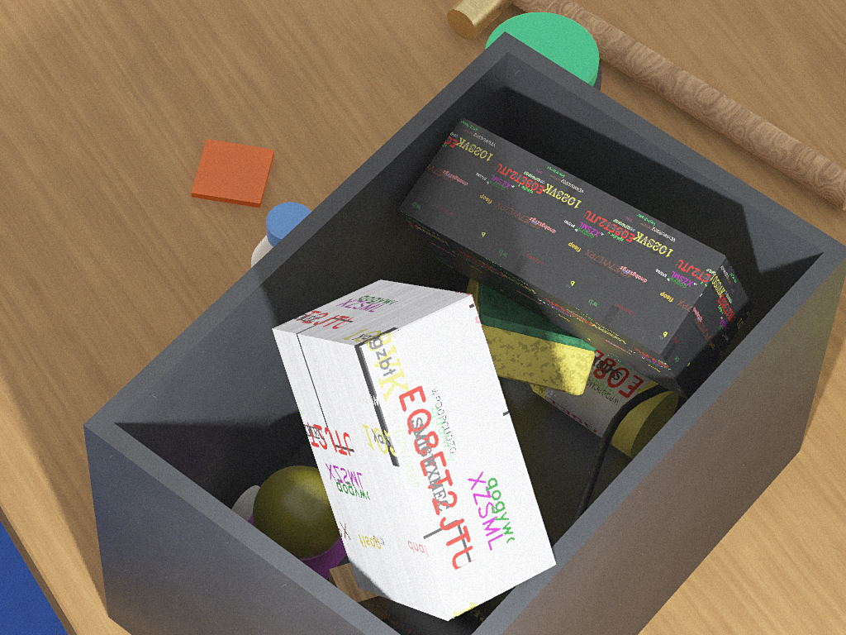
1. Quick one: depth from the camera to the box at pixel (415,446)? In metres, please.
About 1.45 meters.
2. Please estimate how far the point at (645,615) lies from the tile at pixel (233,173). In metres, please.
About 0.44 meters.
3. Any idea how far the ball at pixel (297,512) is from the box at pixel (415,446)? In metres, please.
About 0.20 meters.
